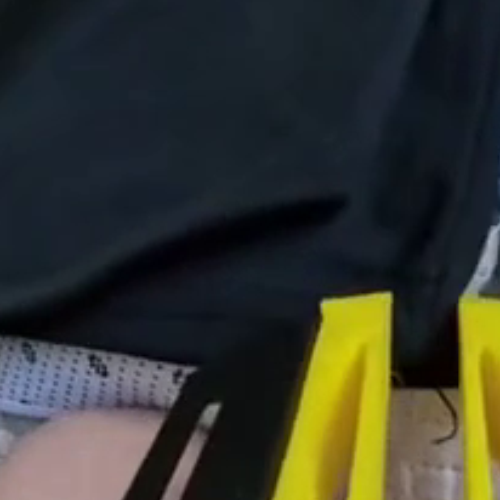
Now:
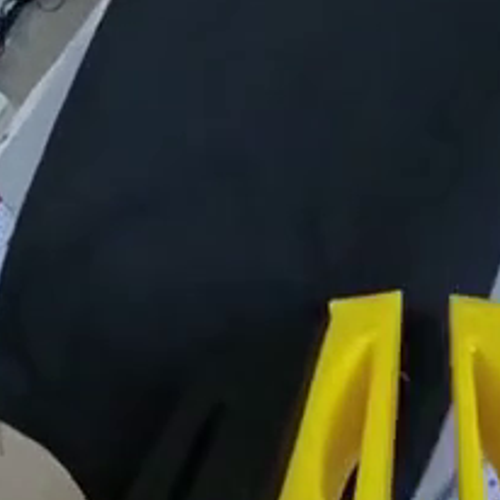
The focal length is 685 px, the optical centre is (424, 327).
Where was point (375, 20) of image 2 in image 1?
out of view
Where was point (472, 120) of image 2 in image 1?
out of view
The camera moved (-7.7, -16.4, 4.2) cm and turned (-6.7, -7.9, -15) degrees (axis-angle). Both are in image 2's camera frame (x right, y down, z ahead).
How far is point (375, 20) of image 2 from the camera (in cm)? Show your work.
Same point in image 1: out of view, so can't triangulate
Depth by eye ~ 30.7 cm
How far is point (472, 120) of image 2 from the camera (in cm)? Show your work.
Same point in image 1: out of view, so can't triangulate
Depth by eye ~ 26.0 cm
